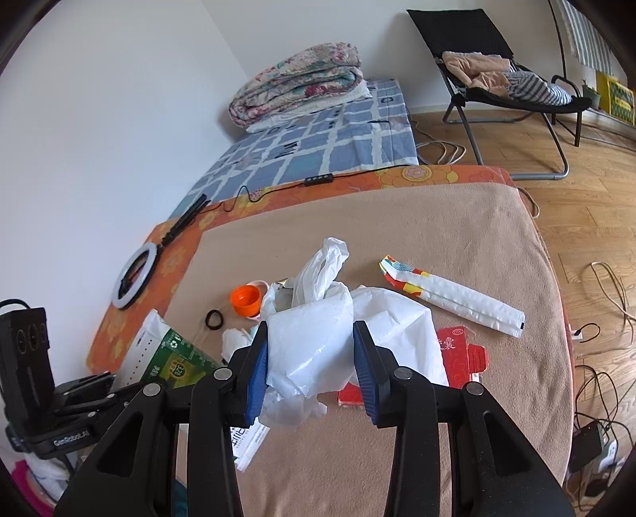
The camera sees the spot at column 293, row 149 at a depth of 782 millimeters.
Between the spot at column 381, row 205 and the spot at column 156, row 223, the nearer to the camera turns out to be the spot at column 381, row 205.
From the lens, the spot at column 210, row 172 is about 1062 millimeters away.
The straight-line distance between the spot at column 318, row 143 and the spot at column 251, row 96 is 628 millimeters.
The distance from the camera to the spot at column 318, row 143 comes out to 732 millimeters.
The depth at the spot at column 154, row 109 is 774 millimeters.
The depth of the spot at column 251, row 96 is 1005 millimeters.
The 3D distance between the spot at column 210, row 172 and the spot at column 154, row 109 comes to 448 millimeters.
